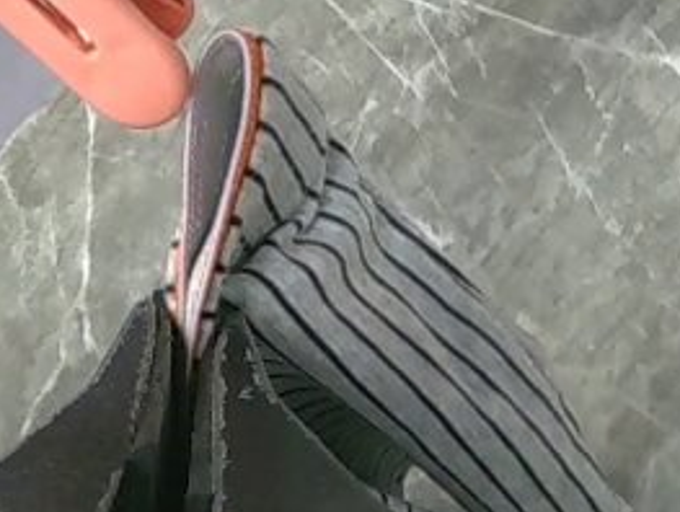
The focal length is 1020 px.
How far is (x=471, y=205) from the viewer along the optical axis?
455 millimetres

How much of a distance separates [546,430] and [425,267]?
43 mm

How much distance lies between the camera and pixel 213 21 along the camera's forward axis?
56.5cm

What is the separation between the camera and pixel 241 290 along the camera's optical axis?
14.8cm

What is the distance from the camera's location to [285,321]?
0.505ft

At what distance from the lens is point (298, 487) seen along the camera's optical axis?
8.4cm

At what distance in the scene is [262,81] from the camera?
151mm

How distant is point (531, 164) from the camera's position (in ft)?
1.49

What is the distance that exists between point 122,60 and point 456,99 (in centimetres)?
36.5

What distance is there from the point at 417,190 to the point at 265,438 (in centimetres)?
37.9

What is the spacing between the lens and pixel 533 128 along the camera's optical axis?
45.9 centimetres

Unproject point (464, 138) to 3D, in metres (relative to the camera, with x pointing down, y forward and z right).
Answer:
(-0.054, 0.472, 0.056)

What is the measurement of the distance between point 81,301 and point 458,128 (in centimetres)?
21.1

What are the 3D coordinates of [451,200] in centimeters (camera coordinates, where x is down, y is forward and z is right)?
(-2.5, 46.1, 4.9)

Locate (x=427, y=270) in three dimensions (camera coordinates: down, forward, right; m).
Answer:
(0.002, 0.183, 0.015)

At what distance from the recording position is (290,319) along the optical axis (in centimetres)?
15.5
